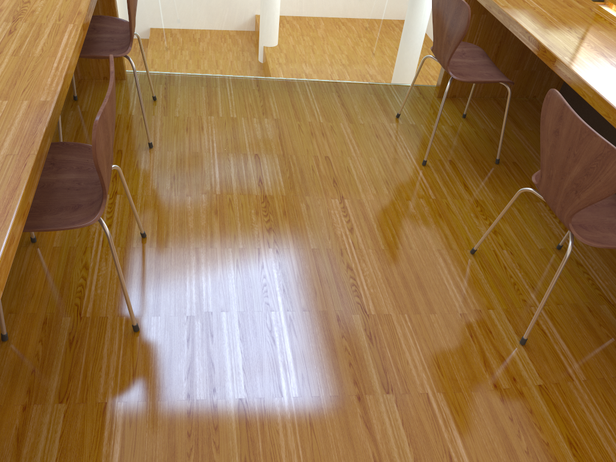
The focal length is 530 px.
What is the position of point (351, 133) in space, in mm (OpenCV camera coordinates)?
(207, -462, 2538)

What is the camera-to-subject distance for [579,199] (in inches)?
56.9

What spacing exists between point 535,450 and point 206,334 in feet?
3.21

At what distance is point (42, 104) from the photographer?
1.35 m

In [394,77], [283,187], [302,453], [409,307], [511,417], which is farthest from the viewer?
[394,77]

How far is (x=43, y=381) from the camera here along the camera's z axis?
1445 mm

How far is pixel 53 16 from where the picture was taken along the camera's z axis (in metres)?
1.75

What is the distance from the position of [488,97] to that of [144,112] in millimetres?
1855

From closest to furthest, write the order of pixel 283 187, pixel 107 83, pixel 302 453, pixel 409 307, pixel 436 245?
pixel 302 453, pixel 409 307, pixel 436 245, pixel 283 187, pixel 107 83

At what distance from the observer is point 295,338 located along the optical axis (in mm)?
1631

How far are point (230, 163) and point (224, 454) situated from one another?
1.26 m

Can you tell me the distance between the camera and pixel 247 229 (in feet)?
6.47

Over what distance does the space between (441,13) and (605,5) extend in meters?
0.93

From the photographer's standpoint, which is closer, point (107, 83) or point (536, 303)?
point (536, 303)

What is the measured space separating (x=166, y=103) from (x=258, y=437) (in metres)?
1.74

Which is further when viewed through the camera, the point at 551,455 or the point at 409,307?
the point at 409,307

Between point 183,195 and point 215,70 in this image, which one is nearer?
point 183,195

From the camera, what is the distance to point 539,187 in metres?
1.64

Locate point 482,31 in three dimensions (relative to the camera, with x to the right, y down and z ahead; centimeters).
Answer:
(87, -100, 268)

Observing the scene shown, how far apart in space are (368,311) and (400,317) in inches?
4.2

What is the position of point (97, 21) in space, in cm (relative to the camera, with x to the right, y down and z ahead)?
(-89, -89, 226)

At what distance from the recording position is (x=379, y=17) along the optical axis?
2693mm

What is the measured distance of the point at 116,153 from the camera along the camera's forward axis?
2.24 m
